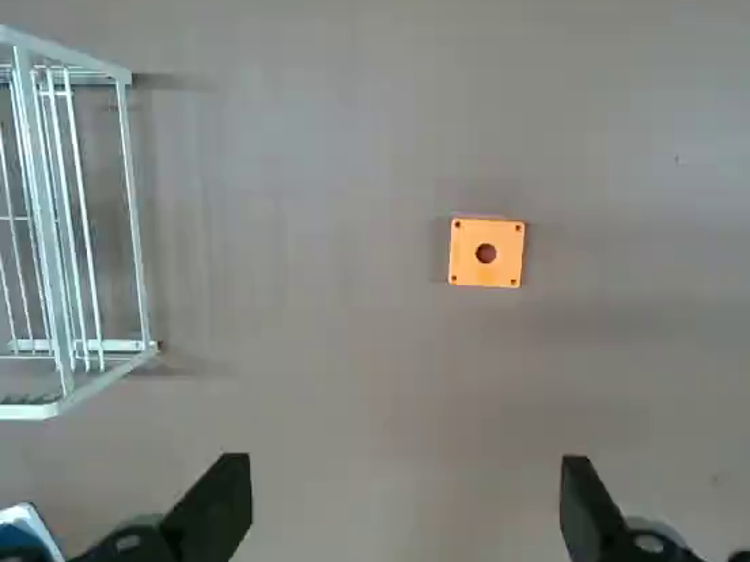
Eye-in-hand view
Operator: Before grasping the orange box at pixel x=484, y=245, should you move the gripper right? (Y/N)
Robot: Y
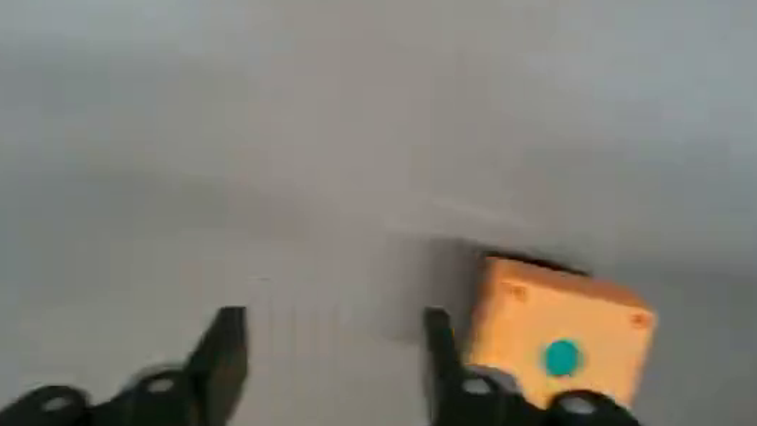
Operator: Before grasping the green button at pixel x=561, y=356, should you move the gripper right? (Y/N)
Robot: Y
